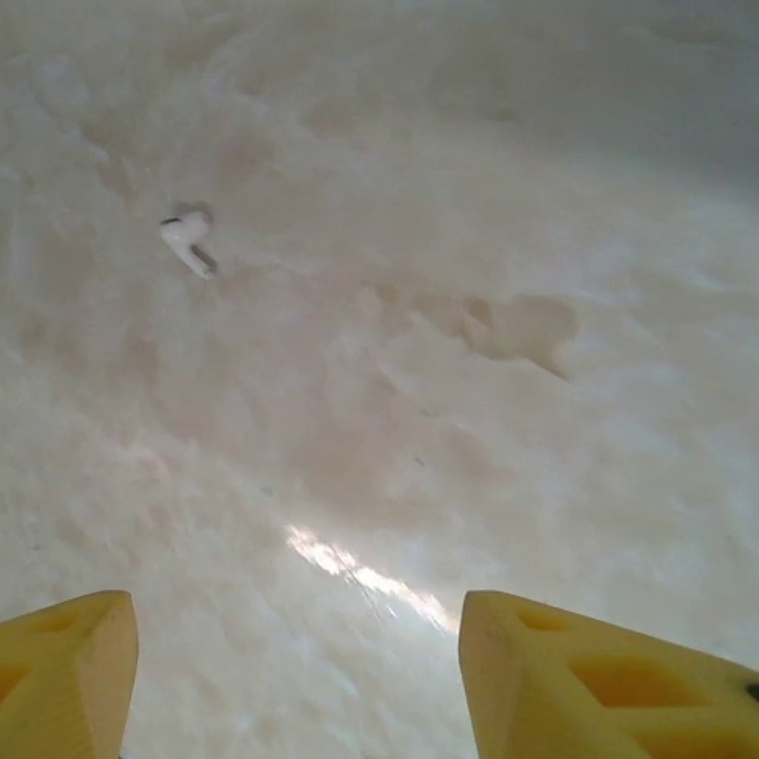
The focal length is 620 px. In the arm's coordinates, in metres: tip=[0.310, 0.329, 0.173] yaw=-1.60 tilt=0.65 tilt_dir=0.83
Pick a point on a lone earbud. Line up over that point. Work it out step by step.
Lone earbud: pixel (188, 237)
Spot straight below the gripper: (506, 464)
Gap right in the picture ≈ -0.139 m
Gap up in the picture ≈ 0.094 m
Picture right, in the arm's axes = (cos(yaw), sin(yaw)) = (cos(-1.60), sin(-1.60)) = (-0.029, -1.000)
Picture up, in the arm's axes = (-sin(yaw), cos(yaw)) = (1.000, -0.029)
Move = gap right × picture right + gap up × picture up = -0.139 × (-0.029, -1.000) + 0.094 × (1.000, -0.029) = (0.098, 0.136) m
Goal = tip + move = (0.310, 0.329) + (0.098, 0.136) = (0.408, 0.465) m
Distance to move = √(0.098² + 0.136²) = 0.168 m
Already lined up (within 0.02 m)? 0.168 ≥ 0.02, so no
